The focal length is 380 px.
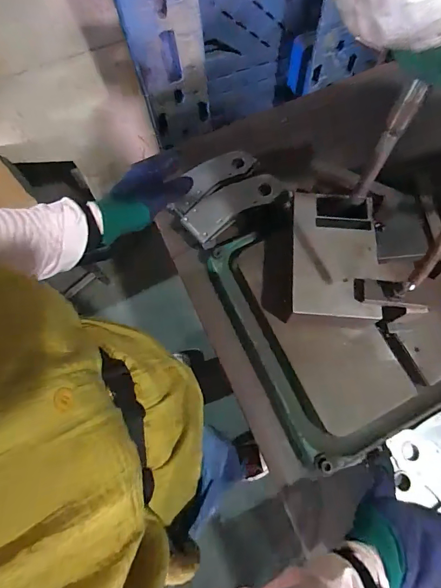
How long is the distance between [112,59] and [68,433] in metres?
0.899

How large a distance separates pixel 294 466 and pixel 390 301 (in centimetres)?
28.5

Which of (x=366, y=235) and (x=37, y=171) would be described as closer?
(x=366, y=235)

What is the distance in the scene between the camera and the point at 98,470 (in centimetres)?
24.9

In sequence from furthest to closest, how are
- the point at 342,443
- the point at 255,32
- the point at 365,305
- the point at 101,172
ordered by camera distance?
the point at 101,172 → the point at 255,32 → the point at 342,443 → the point at 365,305

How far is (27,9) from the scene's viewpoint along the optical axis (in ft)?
2.329

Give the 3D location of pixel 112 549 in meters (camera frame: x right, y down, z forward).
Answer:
(-0.059, 0.138, 0.243)

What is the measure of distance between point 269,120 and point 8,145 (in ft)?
2.243

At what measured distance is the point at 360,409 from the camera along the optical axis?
546 mm

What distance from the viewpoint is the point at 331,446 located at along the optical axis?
0.554m

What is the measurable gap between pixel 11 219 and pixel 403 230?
534mm

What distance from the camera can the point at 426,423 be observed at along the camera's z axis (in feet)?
1.922

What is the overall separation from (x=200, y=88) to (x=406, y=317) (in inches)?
25.71

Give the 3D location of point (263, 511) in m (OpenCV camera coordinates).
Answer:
(0.129, 0.598, 1.195)

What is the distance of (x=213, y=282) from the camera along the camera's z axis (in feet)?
2.118

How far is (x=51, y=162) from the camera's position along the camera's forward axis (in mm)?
1067

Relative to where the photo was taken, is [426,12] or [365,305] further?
[365,305]

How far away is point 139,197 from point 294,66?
72.1 centimetres

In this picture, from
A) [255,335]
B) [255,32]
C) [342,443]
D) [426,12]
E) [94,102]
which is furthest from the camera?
[94,102]

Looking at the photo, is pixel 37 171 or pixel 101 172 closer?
pixel 37 171

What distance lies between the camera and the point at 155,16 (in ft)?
2.008

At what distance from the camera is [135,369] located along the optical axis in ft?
1.303

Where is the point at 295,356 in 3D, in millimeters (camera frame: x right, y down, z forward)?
(113, 85, 575)
